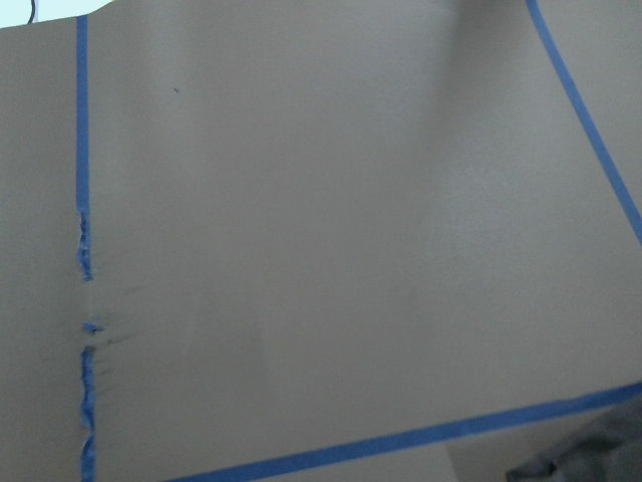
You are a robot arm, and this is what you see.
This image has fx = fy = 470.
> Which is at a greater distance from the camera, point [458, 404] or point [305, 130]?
Point [305, 130]
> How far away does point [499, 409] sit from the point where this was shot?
29.4 cm
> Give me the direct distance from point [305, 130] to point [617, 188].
24.1 cm
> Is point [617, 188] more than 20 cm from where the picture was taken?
Yes
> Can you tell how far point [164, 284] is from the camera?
32.9 cm
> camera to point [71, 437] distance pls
29.4 cm
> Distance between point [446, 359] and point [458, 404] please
2.8 cm
